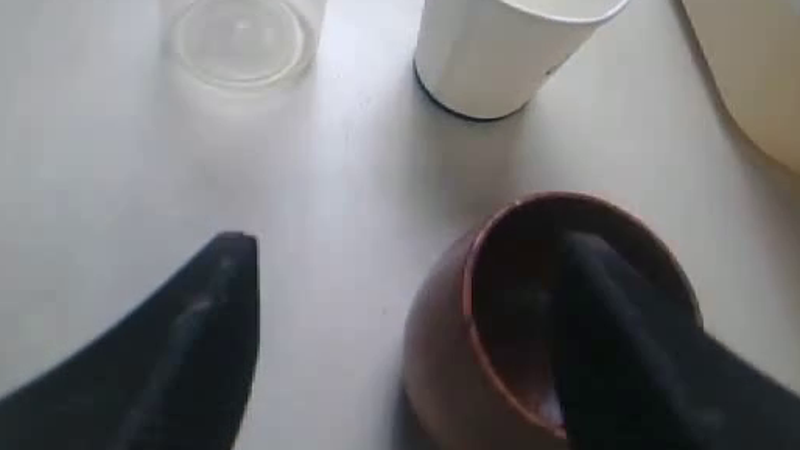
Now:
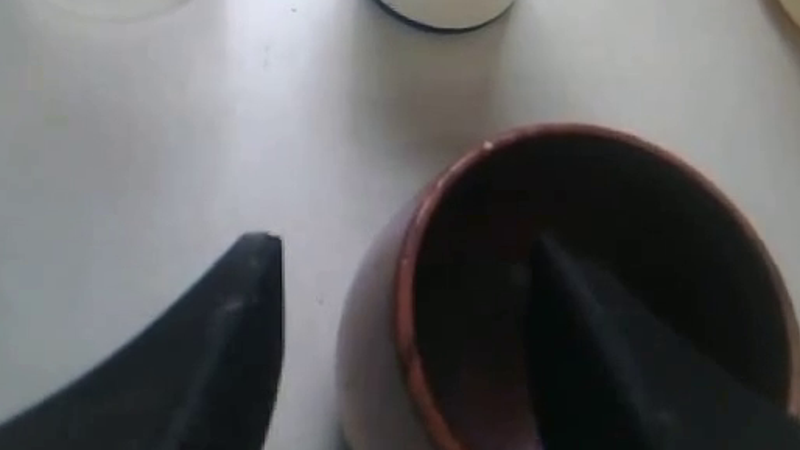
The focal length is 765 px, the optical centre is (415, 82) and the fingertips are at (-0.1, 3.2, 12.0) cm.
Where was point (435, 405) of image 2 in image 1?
[487, 358]
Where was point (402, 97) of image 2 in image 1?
[445, 168]
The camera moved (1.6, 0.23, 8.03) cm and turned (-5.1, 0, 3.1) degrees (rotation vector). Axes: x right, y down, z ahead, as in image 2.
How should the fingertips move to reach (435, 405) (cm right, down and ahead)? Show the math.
Same point in image 1: (487, 358)
Lens distortion: small
Corrected for the turn = (487, 358) rotated by (5.1, 0, -3.1) degrees = (498, 279)
Shift in y = 279 − 405 = -126 px
Pixels from centre = 279 − 82 = 197 px
Depth = (focal length × move down − pixels from centre × move ahead) ÷ shift = (765 × 0.23 − 197 × 8.03) ÷ (-126) = (175.95 − 1581.91) ÷ (-126) = -1405.96 ÷ (-126) = 11.2 cm
Right of the camera = (x − centre x) × depth ÷ focal length = (435 − 415) × 11.2 ÷ 765 = 0.3 cm
Down from the camera = (y − centre y) × depth ÷ focal length = (405 − 82) × 11.2 ÷ 765 = 4.7 cm
From the fingertips = (right, down, depth) − fingertips = (0.3, 4.7, 11.2) − (-0.1, 3.2, 12.0) = (0.4, 1.5, -0.8) cm
Between the fingers? maybe
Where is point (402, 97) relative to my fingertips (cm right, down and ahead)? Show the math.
Same point in image 1: (445, 168)
Lens distortion: small
Corrected for the turn = (445, 168) rotated by (5.1, 0, -3.1) degrees = (448, 98)
Shift in x = 448 − 402 = 46 px
Pixels from centre = 448 − 415 = 33 px
Depth = (focal length × move right − pixels from centre × move ahead) ÷ shift = (765 × 1.6 − 33 × 8.03) ÷ 46 = (1224 − 264.99) ÷ 46 = 959.01 ÷ 46 = 20.8 cm
Right of the camera = (x − centre x) × depth ÷ focal length = (402 − 415) × 20.8 ÷ 765 = -0.4 cm
Down from the camera = (y − centre y) × depth ÷ focal length = (97 − 82) × 20.8 ÷ 765 = 0.4 cm
From the fingertips = (right, down, depth) − fingertips = (-0.4, 0.4, 20.8) − (-0.1, 3.2, 12.0) = (-0.3, -2.8, 8.8) cm
Between the fingers? no
